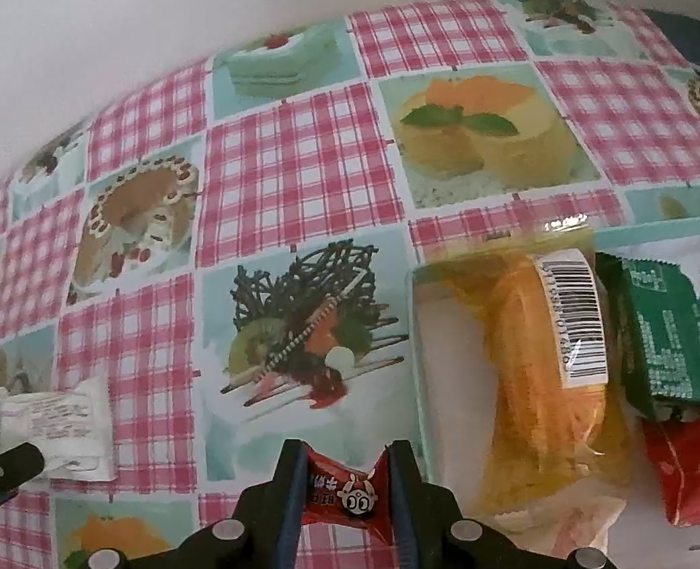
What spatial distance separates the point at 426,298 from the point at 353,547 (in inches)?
4.37

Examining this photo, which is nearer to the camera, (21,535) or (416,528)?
(416,528)

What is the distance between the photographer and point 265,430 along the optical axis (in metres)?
0.182

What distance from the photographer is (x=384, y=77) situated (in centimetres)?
26.7

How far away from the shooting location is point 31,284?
0.907 ft

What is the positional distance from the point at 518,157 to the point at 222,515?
0.250m

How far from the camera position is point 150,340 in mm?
220

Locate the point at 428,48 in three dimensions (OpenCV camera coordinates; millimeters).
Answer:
(58, -178, 270)

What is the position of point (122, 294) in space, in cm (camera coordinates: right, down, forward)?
(-14.6, 0.3, 23.8)

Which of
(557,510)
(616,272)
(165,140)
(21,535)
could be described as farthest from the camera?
(165,140)

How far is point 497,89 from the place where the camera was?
9.76 inches

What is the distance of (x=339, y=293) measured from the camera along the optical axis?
0.677ft

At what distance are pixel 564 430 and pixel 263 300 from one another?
0.157 metres

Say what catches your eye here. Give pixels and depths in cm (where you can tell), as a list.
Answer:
- dark green foil packet (664, 340): 12.7 cm
- barcode label (574, 319): 12.6 cm
- bench (281, 185): 24.7 cm
- shallow pale-teal cardboard tray (419, 354)

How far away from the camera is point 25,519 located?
183 mm

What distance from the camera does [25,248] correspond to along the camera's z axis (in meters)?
0.298

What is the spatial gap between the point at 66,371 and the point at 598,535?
0.991ft

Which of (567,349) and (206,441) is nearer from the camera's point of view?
(567,349)
